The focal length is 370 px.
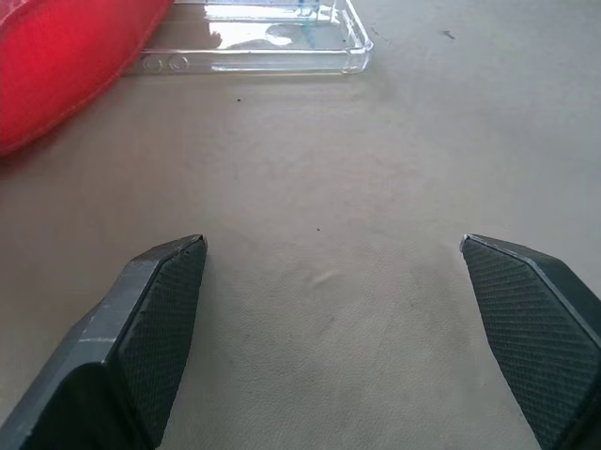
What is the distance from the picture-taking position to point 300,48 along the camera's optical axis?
16.2cm

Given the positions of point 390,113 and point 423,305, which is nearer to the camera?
point 423,305

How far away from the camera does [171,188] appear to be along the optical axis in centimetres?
11.4

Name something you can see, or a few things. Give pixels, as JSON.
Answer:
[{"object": "clear plastic phone case", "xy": [272, 37]}]

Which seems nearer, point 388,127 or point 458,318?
point 458,318

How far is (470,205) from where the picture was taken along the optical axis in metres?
0.125

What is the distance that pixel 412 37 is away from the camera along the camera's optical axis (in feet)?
0.609

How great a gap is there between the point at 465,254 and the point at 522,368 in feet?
0.098

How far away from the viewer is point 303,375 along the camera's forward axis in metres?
0.088

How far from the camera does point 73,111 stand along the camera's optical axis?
0.398ft

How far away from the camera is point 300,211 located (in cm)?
11.6

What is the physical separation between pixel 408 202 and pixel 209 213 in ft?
0.211

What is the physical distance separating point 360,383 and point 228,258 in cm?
4.8

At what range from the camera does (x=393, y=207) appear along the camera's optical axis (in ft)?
0.397

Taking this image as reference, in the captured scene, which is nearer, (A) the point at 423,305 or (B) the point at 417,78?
(A) the point at 423,305

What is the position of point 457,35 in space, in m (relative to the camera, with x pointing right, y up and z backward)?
(0.082, 0.101, -0.192)

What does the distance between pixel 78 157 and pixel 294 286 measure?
3.09 inches

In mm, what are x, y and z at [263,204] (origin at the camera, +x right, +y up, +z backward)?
(-12, 7, -116)
